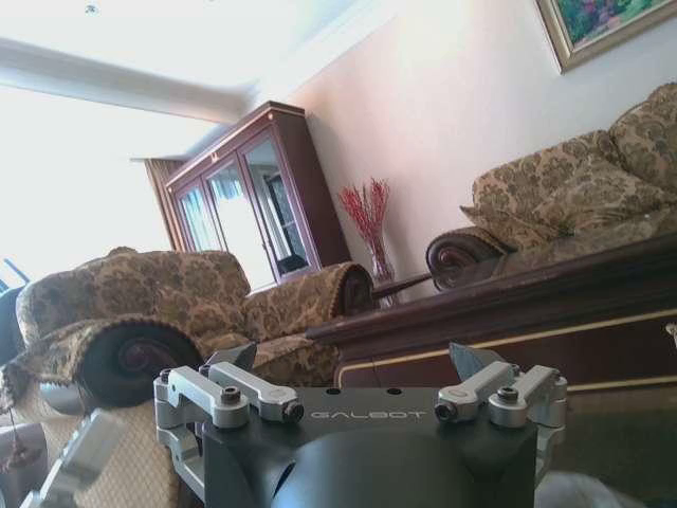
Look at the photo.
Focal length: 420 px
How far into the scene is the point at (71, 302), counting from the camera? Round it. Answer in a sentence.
As far as I can tell, the point at (71, 302) is 1.5 meters from the camera.
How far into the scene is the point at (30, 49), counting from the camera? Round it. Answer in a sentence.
As far as I can tell, the point at (30, 49) is 2.5 meters from the camera.
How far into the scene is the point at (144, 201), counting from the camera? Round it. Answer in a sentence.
As far as I can tell, the point at (144, 201) is 3.9 meters from the camera.
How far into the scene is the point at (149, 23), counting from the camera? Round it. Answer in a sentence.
As far as I can tell, the point at (149, 23) is 2.6 meters from the camera.
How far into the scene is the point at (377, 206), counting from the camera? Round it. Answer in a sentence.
As far as I can tell, the point at (377, 206) is 3.0 meters from the camera.
